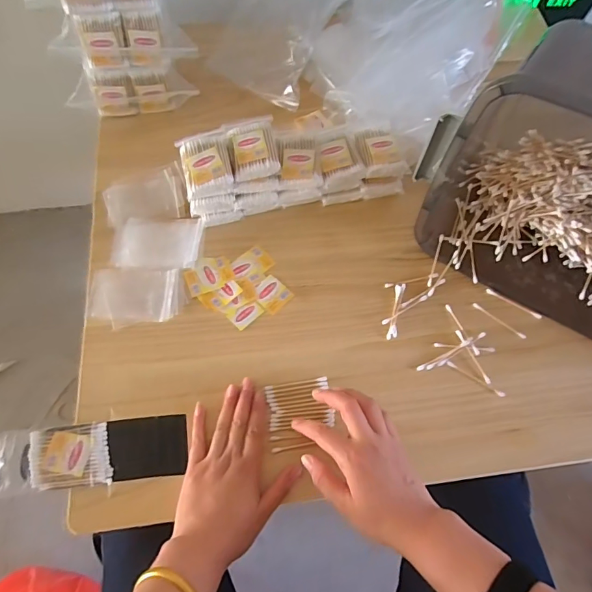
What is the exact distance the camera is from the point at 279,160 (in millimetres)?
532

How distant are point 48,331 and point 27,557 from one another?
45.9 cm

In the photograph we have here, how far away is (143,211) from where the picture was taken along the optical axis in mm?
587

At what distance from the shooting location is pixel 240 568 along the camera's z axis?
0.816 meters

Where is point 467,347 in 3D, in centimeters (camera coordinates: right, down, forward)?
(20.2, 6.1, 51.7)

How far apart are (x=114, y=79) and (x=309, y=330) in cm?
43.8

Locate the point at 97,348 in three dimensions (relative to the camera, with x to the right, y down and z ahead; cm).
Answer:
(-22.8, 6.0, 50.4)

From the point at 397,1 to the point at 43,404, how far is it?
1.017 m

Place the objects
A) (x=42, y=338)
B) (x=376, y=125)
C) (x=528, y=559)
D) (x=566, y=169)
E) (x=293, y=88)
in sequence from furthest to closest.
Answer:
(x=42, y=338), (x=293, y=88), (x=376, y=125), (x=566, y=169), (x=528, y=559)

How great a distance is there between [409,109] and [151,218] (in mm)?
371

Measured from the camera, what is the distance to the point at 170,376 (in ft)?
1.649

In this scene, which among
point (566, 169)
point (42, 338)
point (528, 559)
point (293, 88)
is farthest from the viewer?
point (42, 338)

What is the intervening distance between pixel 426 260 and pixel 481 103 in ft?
0.663

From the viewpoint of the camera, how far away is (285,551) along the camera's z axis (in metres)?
0.848

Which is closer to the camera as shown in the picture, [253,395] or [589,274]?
[253,395]

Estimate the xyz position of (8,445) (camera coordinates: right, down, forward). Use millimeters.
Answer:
(-296, 154, 452)

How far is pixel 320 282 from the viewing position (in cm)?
55.7

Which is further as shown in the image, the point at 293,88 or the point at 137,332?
the point at 293,88

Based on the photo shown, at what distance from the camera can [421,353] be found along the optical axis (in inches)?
20.19

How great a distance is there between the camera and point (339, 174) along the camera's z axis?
21.79 inches

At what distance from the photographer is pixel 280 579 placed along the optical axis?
0.828 meters

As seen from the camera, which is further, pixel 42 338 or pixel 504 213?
pixel 42 338

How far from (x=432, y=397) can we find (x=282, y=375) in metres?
0.173
